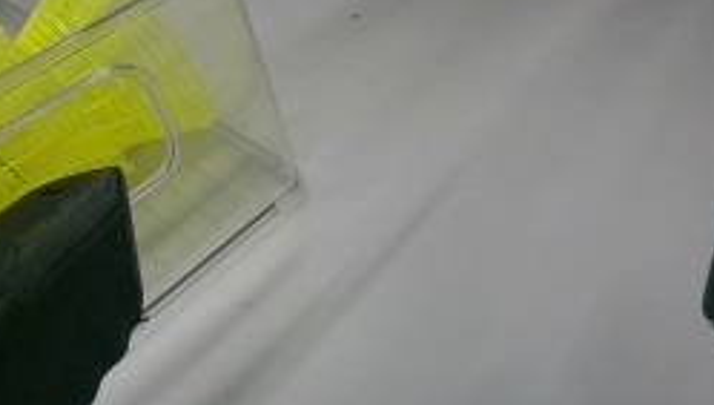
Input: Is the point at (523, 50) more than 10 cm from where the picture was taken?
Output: Yes.
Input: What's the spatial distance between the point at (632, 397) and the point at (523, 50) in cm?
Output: 13.9
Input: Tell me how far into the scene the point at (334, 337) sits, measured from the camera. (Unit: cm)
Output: 16.1
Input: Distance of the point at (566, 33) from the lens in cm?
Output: 23.5
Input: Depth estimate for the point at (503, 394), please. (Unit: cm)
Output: 14.1
